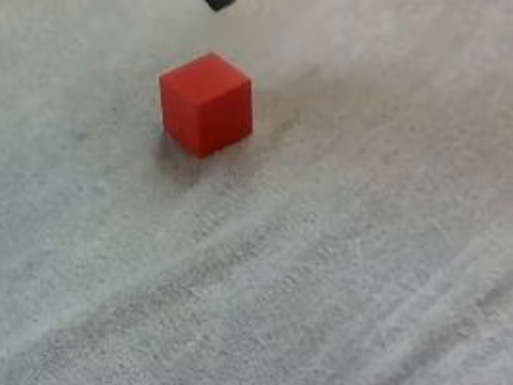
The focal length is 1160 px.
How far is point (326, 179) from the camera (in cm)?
61.1
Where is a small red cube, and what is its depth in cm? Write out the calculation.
Location: (207, 92)
Endpoints: (165, 125), (252, 84)
Apparent size = √((252 − 165)² + (125 − 84)²) = 96 px
Actual size ≈ 5.3 cm
Distance = focal length × actual size / apparent size = 1160 × 5.3 / 96 = 64.0 cm
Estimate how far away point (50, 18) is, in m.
0.74
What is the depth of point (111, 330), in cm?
56.2
